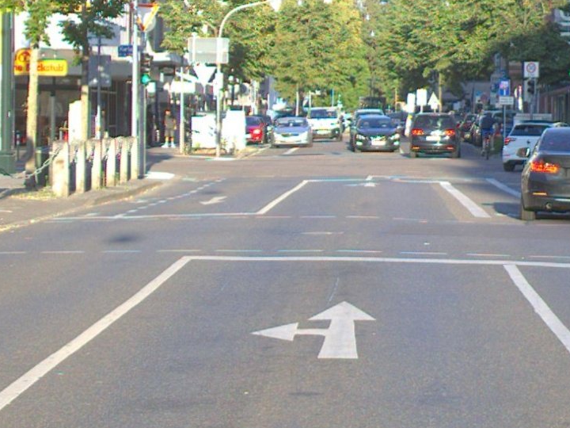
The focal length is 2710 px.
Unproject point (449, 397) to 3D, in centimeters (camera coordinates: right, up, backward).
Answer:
(84, -94, -1396)

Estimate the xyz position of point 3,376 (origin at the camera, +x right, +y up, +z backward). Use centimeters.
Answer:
(-157, -90, -1524)

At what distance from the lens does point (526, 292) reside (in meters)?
21.5

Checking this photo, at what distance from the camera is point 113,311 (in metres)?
19.9

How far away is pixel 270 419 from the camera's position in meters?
12.9

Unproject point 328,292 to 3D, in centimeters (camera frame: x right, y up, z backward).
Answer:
(35, -61, -2154)

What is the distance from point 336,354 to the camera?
1620cm

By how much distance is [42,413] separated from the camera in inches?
526

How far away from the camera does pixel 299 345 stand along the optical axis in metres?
16.8

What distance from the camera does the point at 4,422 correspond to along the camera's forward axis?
1294cm

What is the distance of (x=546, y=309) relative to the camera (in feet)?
65.9

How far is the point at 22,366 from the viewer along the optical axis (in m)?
15.8
